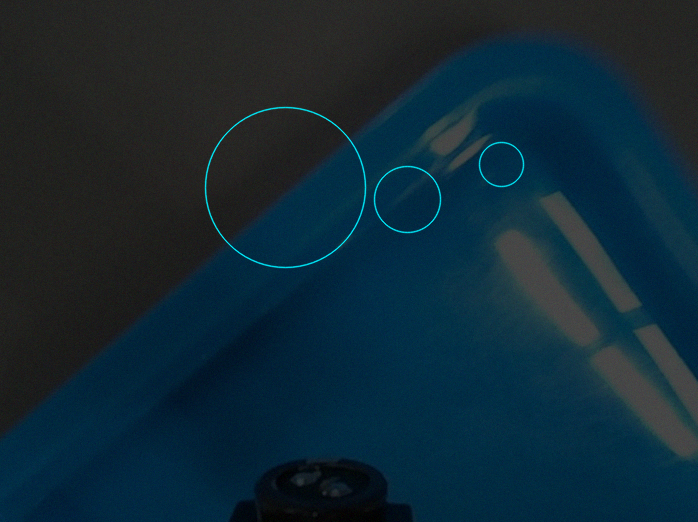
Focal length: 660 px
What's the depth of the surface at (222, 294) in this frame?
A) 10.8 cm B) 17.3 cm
B)
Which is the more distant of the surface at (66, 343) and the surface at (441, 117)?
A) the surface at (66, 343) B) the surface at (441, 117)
A)
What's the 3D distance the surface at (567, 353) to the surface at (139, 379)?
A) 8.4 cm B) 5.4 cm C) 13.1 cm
C)
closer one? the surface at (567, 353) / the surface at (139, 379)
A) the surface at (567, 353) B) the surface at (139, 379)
B)
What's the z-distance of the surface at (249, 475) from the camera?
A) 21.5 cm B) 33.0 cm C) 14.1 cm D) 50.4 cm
A)
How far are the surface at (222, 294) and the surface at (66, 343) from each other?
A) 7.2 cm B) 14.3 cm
A)
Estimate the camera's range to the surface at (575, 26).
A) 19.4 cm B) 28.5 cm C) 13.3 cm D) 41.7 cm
A)
